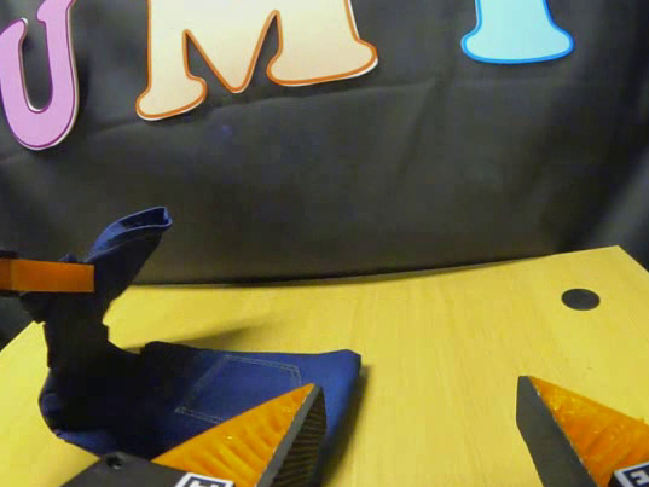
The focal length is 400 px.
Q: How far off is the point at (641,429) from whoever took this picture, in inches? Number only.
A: 3.1
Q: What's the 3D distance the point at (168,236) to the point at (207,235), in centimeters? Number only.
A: 8.1
